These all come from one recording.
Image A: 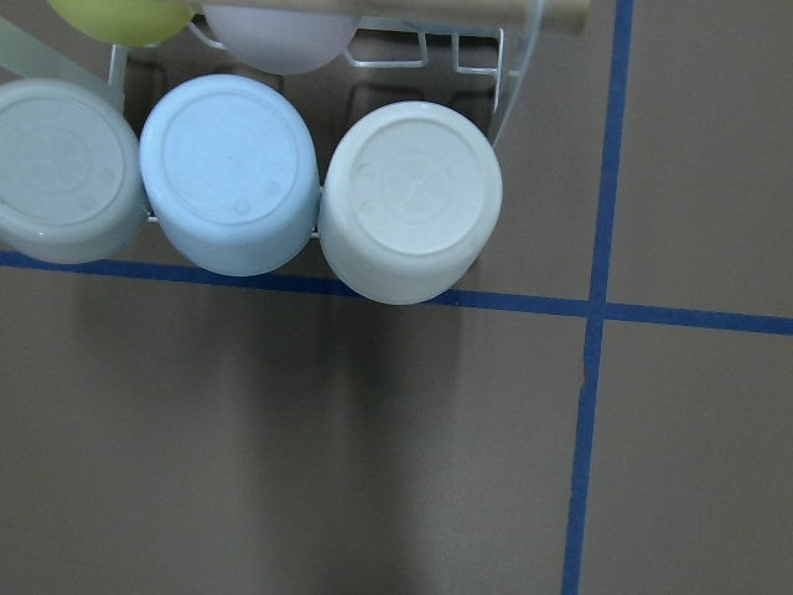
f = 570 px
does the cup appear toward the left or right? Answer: left
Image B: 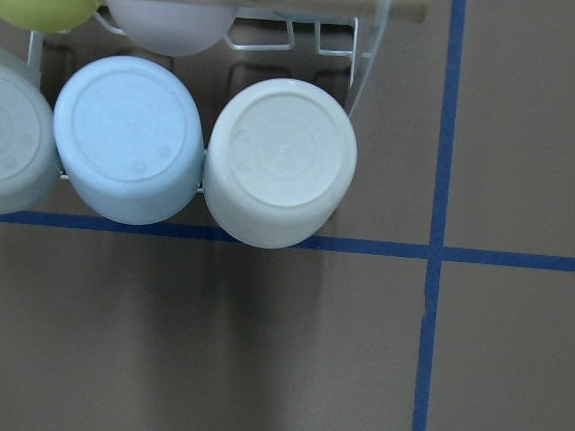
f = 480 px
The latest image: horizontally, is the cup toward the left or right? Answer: left
